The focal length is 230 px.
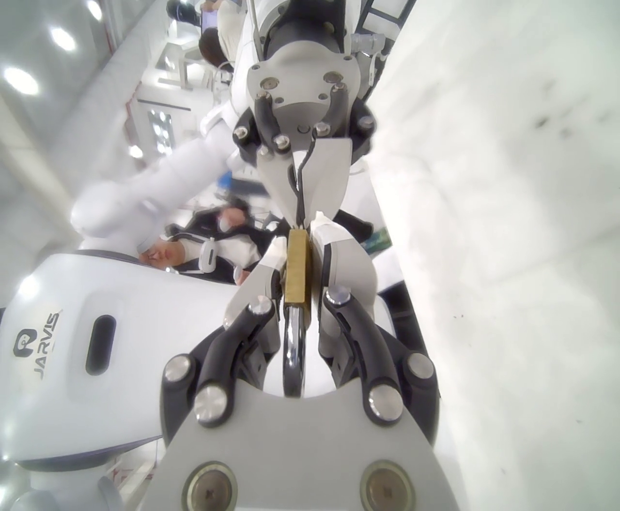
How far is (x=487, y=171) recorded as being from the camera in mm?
238

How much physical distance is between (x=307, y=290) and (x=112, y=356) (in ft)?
1.037

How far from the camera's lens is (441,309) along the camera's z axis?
28.8 cm

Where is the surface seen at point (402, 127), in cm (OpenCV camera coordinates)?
(15.6, -19.6, 37.0)

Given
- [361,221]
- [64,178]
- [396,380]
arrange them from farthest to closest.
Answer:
[64,178] → [361,221] → [396,380]

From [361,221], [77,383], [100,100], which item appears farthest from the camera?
[100,100]

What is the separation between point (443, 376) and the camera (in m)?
0.277

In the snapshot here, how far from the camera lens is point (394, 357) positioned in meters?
0.075

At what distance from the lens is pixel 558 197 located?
0.179 meters

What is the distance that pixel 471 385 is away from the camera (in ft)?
0.799

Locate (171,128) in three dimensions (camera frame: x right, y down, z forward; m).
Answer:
(-2.705, -2.381, 4.544)

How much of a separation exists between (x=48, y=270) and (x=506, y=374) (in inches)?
22.02

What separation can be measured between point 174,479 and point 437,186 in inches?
13.86

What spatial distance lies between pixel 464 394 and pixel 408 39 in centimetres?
51.8

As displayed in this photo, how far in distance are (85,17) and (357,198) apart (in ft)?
16.548

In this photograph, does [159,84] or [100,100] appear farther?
[159,84]

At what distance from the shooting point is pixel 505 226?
0.219 meters

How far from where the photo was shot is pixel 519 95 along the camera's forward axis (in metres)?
0.205

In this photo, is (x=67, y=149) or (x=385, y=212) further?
(x=67, y=149)

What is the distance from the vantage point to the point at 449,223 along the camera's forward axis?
11.14 inches

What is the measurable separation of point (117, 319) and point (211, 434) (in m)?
0.323

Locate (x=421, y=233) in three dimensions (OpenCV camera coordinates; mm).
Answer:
(162, -20, 325)

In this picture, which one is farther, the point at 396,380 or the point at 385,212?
the point at 385,212
